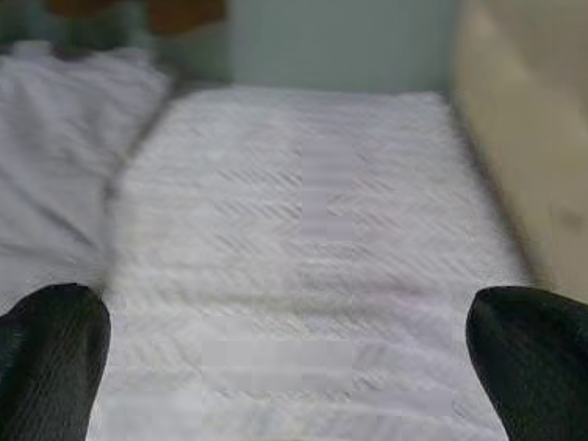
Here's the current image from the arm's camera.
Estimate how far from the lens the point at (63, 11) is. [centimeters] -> 85.1 centimeters
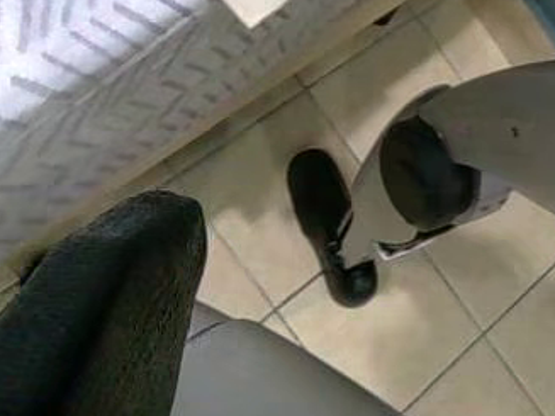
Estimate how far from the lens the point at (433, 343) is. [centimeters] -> 80.3 centimeters
